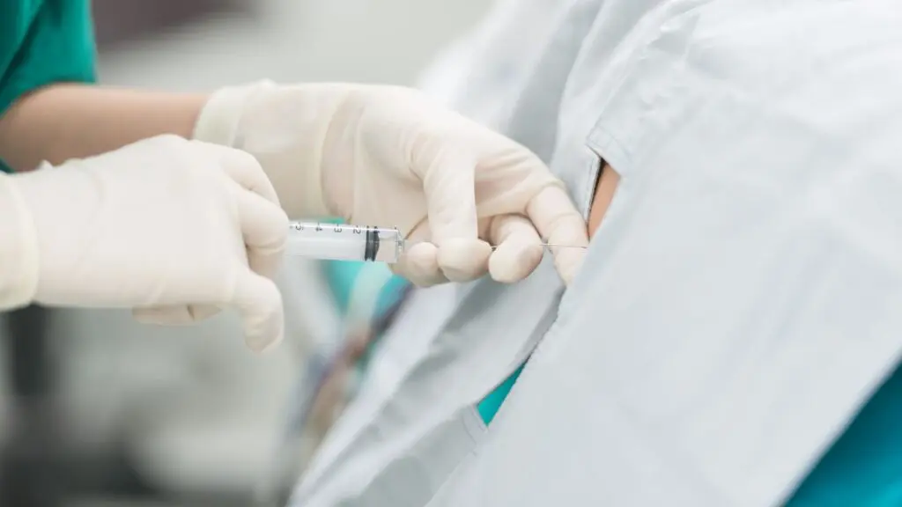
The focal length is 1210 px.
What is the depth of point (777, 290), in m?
0.44
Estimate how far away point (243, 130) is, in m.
0.64
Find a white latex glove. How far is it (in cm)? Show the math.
Position in the image: (403, 176)
Opposite edges: (211, 100), (585, 244)
Apparent size = sqrt((585 - 211)^2 + (244 - 100)^2) = 401 px
True size: about 20.1 cm
Depth = focal length * true size / apparent size = 1210 * 20.1 / 401 = 60.7 cm
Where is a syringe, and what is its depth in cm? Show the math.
Position in the image: (349, 241)
Opposite edges: (290, 238), (581, 246)
Apparent size = sqrt((581 - 290)^2 + (246 - 238)^2) = 291 px
True size: about 14.0 cm
Depth = focal length * true size / apparent size = 1210 * 14.0 / 291 = 58.2 cm
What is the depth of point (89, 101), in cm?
66.6
